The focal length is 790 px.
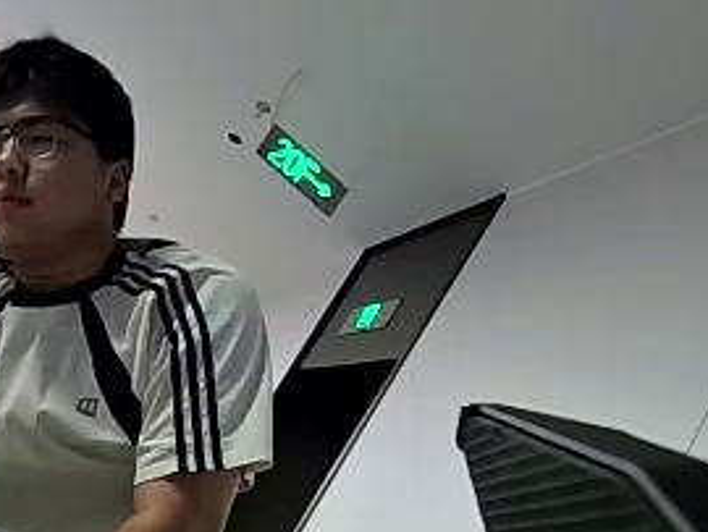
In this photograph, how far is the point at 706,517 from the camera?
2.80 inches

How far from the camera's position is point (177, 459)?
79.9cm

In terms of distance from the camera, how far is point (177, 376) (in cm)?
84.0

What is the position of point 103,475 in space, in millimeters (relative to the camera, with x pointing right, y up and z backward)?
(-274, -232, -835)

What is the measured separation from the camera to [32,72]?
89.1 cm

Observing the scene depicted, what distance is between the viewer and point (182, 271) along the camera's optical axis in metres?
0.917

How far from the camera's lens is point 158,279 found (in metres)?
0.907

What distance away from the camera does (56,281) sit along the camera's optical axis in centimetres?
91.8

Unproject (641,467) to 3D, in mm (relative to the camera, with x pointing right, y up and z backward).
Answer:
(25, -18, -76)

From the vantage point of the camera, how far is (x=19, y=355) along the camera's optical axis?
86.6cm

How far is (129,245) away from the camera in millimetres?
1004

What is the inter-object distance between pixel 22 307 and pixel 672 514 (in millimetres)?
930

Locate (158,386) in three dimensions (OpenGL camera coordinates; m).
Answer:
(-0.209, -0.129, -0.840)
